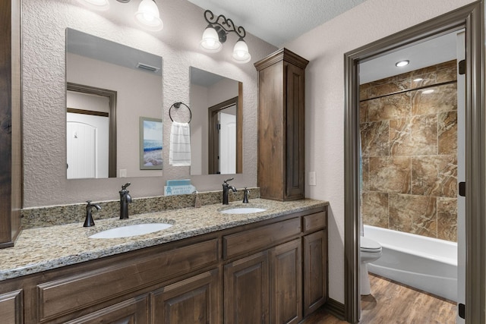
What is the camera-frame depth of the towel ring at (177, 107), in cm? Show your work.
Edges: (168, 112), (192, 112)
Actual span across the view ≈ 18.1 cm
Span in the image = 192 - 168 = 24 px
Focal length ≈ 230 px
Distance from the camera = focal length * actual span / span in the image = 230 * 18.1 / 24 = 173.5 cm
